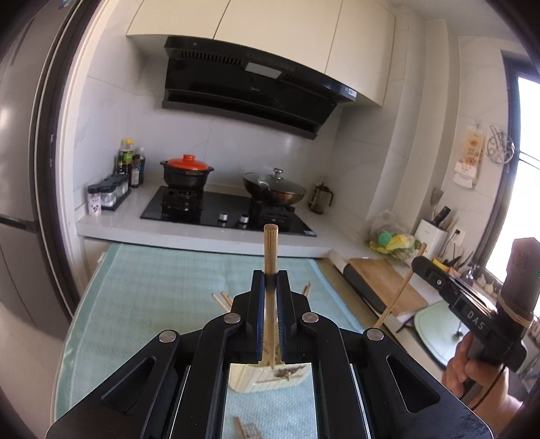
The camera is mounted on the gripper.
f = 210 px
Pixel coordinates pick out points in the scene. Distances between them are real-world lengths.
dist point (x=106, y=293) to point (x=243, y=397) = 0.409 m.
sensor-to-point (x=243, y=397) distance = 0.283 m.
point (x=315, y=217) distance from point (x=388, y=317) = 0.754 m.
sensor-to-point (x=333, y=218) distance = 1.223 m.
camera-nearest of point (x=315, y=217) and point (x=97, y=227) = Point (x=97, y=227).
